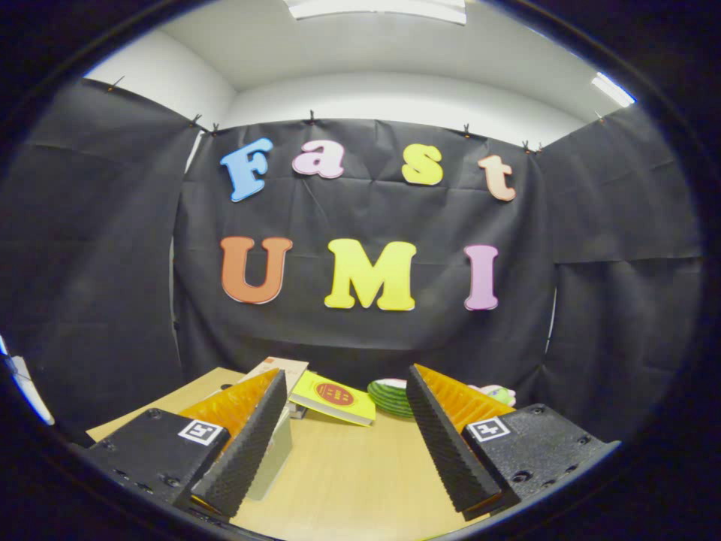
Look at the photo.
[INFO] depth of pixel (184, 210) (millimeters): 936
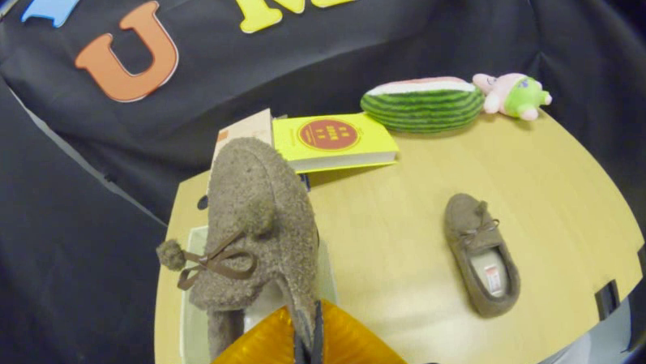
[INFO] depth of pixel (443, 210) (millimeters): 462
